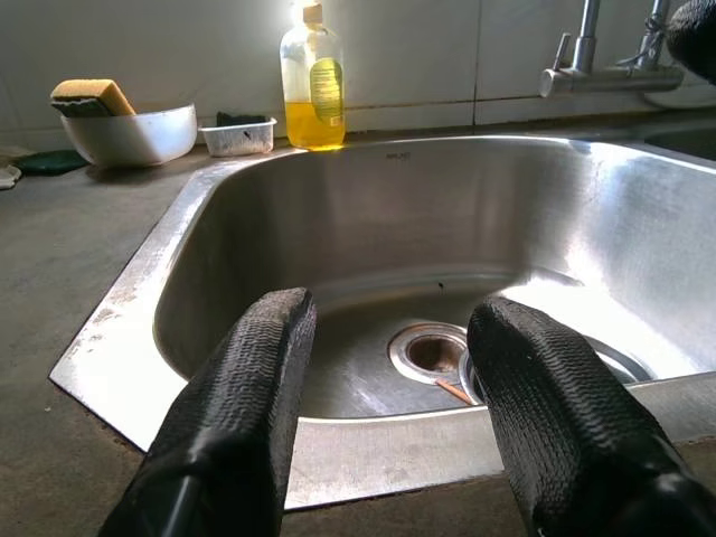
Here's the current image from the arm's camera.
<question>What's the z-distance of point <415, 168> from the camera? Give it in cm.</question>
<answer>About 55.4 centimetres from the camera.</answer>
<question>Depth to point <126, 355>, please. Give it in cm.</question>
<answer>The camera is 17.4 centimetres from point <126, 355>.</answer>
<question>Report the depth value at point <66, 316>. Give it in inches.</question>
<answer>Looks like 8.1 inches.</answer>
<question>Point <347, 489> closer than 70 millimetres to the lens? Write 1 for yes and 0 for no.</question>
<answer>0</answer>
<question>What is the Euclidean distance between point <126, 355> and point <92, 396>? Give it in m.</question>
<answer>They're about 0.023 metres apart.</answer>
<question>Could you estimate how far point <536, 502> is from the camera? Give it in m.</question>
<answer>Around 0.070 metres.</answer>
